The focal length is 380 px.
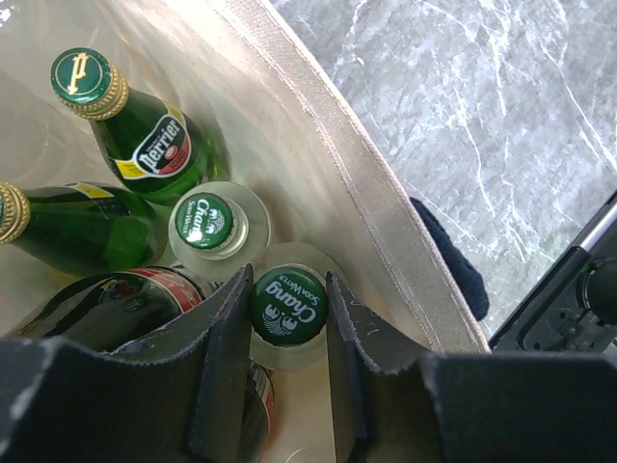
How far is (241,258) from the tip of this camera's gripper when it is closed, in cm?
8.0

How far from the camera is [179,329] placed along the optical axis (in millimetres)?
87

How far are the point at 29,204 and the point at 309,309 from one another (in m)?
0.142

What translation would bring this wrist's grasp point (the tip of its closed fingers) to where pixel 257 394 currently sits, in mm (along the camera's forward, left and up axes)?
(50, 20, -68)

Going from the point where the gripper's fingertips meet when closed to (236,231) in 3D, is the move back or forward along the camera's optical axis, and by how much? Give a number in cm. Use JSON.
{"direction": "forward", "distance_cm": 4.9}

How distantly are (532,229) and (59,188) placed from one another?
404 millimetres

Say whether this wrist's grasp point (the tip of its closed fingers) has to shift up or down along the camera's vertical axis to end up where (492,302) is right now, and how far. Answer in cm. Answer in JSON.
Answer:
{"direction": "down", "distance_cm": 4.9}

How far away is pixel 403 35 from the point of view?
1.235 feet

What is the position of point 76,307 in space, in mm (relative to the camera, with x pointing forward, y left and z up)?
(138, 85, -27)

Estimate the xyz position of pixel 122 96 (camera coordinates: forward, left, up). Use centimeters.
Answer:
(17.3, 8.5, 6.3)

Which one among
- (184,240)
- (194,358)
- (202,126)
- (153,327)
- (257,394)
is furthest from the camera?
(202,126)

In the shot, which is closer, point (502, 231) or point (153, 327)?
point (153, 327)

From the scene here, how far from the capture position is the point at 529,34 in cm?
39.2

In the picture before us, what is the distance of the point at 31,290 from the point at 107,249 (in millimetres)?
47

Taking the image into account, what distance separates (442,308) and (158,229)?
0.810ft

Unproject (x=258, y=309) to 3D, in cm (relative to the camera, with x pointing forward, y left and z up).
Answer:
(12.7, 1.6, -2.5)

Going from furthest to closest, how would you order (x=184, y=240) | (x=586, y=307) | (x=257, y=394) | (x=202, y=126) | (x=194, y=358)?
1. (x=586, y=307)
2. (x=202, y=126)
3. (x=257, y=394)
4. (x=184, y=240)
5. (x=194, y=358)

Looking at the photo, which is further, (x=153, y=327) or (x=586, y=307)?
(x=586, y=307)

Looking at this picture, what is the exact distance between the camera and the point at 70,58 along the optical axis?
0.523ft

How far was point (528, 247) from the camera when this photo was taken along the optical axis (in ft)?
1.232

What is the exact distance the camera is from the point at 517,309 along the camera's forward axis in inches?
14.56

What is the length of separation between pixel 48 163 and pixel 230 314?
0.207m

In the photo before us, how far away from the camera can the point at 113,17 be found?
208 millimetres

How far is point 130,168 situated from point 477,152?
12.52 inches

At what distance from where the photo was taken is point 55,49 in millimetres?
200

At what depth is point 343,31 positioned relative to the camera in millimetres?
370

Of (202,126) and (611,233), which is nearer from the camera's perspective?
(202,126)
